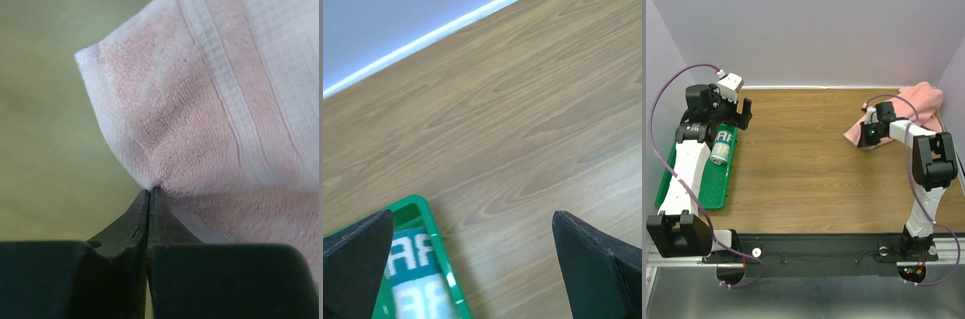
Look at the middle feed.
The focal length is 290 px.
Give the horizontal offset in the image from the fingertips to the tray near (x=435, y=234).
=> 5.4cm left
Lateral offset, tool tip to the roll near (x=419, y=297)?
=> 7.0cm left
